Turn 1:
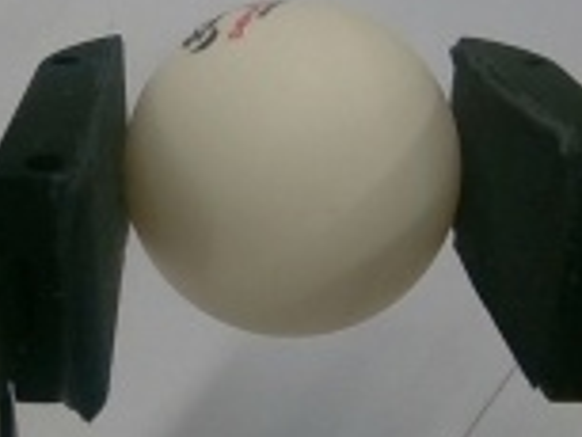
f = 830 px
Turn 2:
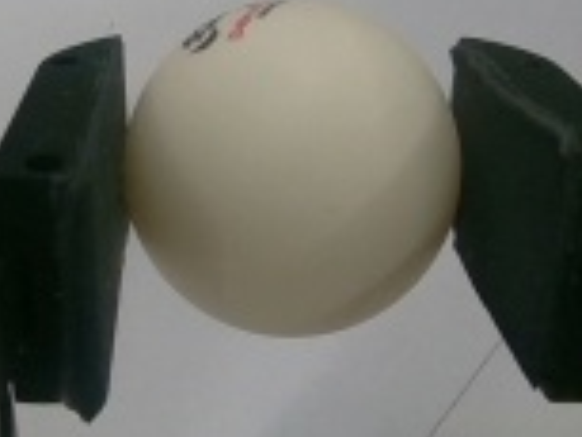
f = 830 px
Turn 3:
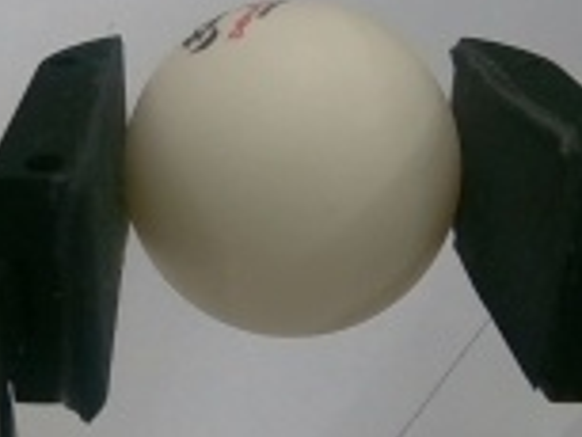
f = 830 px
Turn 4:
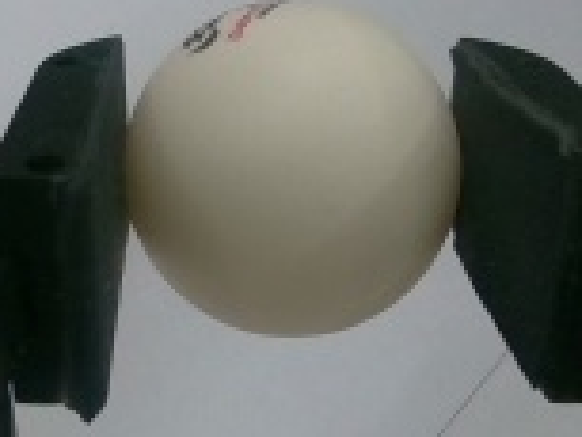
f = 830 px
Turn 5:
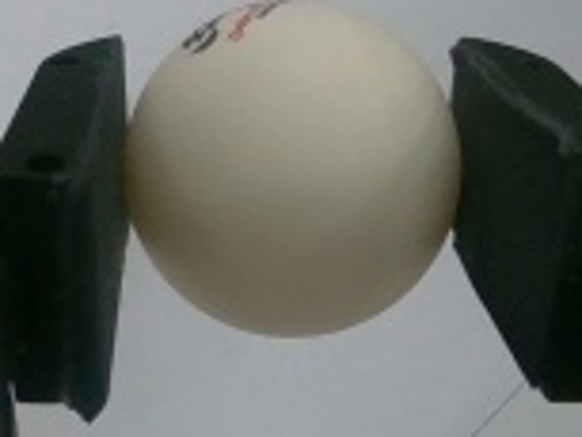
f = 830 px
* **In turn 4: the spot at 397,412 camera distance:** 0.243m
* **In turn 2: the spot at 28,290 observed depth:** 0.081m
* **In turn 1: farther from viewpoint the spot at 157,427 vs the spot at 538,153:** the spot at 157,427
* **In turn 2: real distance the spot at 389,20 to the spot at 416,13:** 0.011m
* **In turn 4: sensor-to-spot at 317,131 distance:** 0.098m
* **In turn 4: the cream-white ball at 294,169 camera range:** 0.097m
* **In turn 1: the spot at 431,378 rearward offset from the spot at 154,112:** 0.077m
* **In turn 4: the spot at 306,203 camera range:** 0.097m
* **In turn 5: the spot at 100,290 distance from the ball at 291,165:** 0.026m
